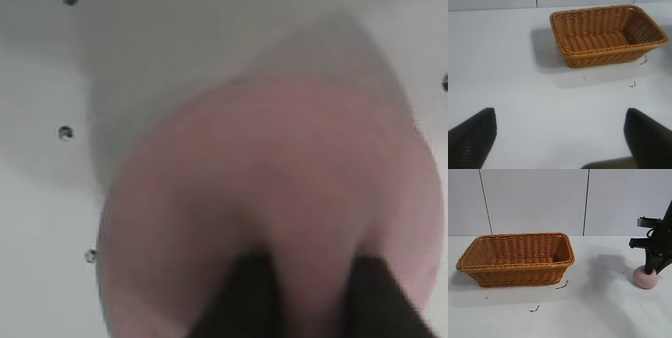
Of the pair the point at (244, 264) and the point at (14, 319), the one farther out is the point at (14, 319).
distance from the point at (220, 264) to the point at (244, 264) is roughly 1.4 centimetres
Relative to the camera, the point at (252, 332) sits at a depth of 9.5 centimetres.
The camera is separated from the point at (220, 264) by 12.9 centimetres.
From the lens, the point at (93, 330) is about 17.9 centimetres away.
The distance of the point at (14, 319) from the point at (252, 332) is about 10.1 centimetres.
